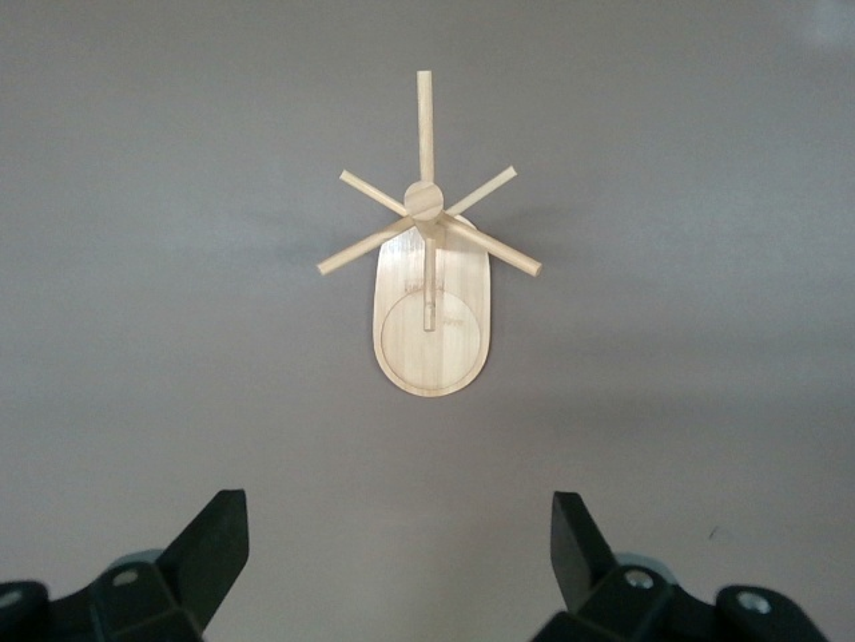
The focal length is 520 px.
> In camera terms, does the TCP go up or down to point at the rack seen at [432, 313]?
up
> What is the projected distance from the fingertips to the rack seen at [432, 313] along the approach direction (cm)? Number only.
43.1
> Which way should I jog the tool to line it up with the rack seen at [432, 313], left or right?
right
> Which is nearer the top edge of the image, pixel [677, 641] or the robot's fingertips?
the robot's fingertips
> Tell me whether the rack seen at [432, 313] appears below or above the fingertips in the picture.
above
